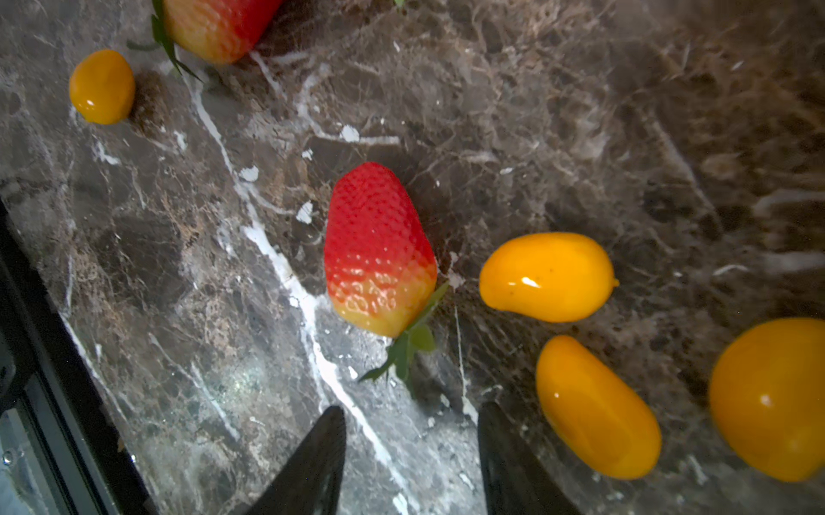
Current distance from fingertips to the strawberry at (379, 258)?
50 millimetres.

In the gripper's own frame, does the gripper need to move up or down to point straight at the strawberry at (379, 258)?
Up.

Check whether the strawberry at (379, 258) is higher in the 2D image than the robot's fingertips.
Yes.

